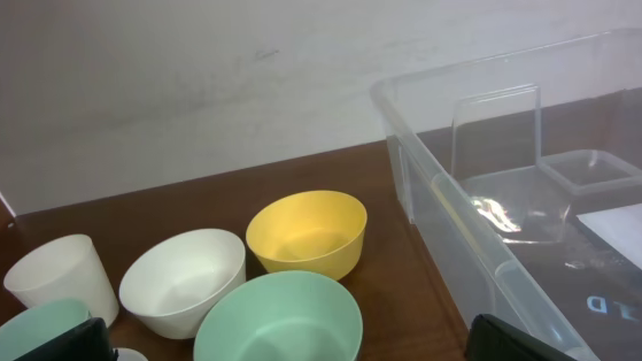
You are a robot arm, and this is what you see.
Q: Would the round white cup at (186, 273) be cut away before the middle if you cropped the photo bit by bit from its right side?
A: no
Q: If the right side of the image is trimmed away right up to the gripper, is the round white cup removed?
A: no
